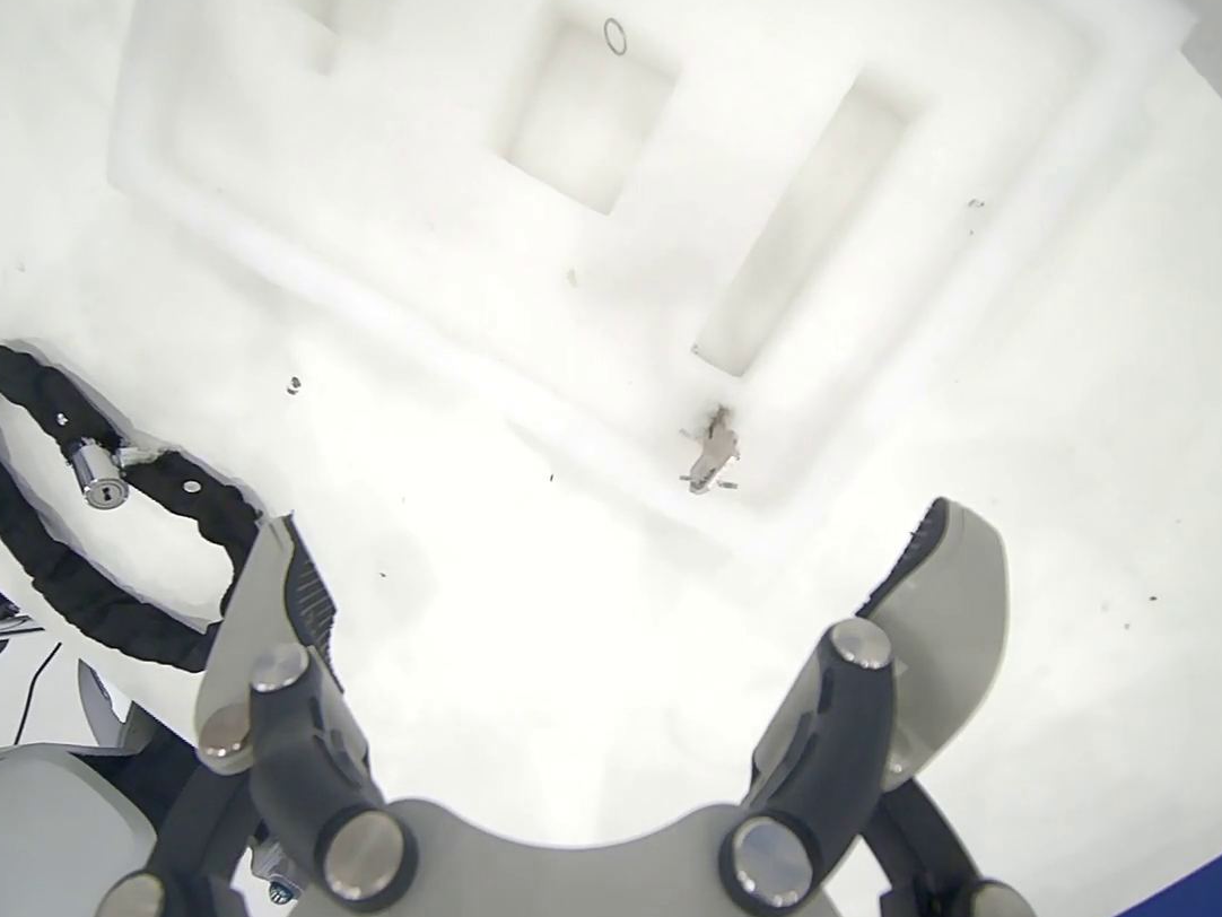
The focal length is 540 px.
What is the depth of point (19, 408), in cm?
29.5
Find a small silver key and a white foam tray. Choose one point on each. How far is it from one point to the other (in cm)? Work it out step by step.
Small silver key: at (715, 452), depth: about 19.9 cm
White foam tray: at (255, 219), depth: about 19.9 cm
Gap in the image plane: about 19.4 cm
Depth gap = 19.9 - 19.9 = 0.0 cm
Total distance = sqrt(gap in the image plane^2 + depth gap^2) = sqrt(19.4^2 + 0.0^2) = 19.4 cm
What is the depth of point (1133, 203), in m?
0.17
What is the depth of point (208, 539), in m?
0.27
